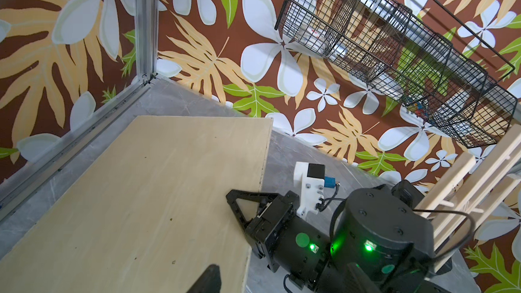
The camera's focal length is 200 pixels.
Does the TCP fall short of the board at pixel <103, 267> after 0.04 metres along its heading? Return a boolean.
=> true
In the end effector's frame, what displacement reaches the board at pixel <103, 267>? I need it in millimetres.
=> 221 millimetres to the left, 131 millimetres down, 104 millimetres forward
